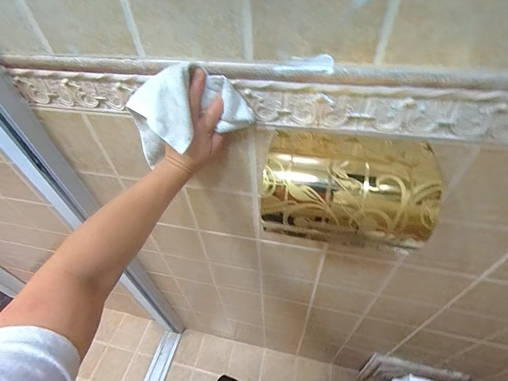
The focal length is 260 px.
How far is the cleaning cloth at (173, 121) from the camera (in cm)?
37.6
